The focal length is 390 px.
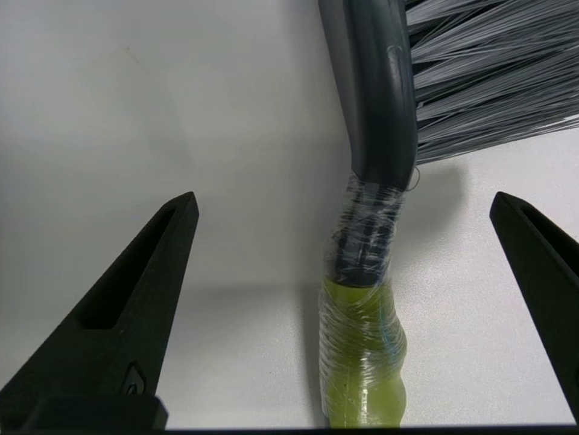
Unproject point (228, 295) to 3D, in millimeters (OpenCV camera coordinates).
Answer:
(-22, 29, 144)

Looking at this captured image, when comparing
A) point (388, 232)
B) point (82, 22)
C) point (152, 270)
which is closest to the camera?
point (152, 270)

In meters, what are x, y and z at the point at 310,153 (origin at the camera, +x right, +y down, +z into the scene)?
(0.008, -0.023, 0.137)

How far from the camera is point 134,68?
0.134 metres

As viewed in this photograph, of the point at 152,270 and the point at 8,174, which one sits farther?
the point at 8,174

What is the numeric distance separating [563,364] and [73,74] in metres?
0.164

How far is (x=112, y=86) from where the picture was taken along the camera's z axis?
0.135 metres

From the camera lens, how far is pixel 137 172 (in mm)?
139

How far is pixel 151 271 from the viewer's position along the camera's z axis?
0.289 feet

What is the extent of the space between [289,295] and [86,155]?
0.085 m

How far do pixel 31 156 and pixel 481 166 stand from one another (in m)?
0.157

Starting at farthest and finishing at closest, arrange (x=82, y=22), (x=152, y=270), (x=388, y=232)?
(x=82, y=22), (x=388, y=232), (x=152, y=270)

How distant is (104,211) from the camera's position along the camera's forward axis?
0.460ft

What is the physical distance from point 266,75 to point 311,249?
2.47 inches

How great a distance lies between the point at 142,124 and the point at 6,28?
1.98 inches

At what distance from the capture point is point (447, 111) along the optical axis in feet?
0.344

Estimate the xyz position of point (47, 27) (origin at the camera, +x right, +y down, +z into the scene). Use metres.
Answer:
(-0.078, -0.061, 0.132)

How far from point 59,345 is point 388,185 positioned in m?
0.083

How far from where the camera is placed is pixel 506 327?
0.145 meters

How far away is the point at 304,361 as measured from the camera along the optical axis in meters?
0.147

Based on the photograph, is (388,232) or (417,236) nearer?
(388,232)

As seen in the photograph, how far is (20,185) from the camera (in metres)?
0.139

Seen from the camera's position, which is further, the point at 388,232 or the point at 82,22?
the point at 82,22
